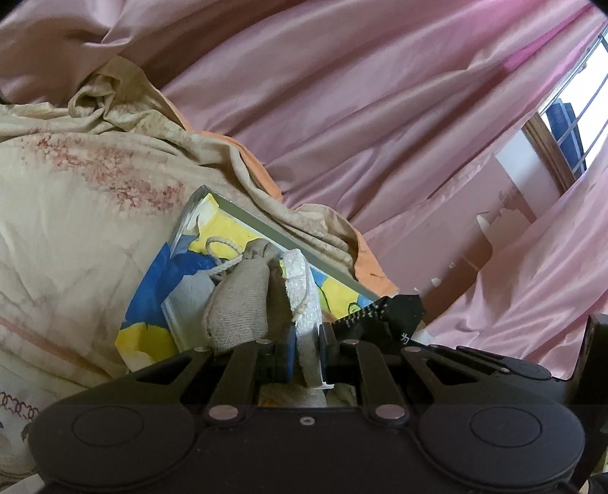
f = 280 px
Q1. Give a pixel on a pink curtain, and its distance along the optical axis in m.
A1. column 361, row 95, 0.40 metres

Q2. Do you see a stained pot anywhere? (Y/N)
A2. N.

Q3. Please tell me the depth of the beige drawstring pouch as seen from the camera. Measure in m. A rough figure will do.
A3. 0.12 metres.

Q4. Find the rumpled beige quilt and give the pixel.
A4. column 76, row 198

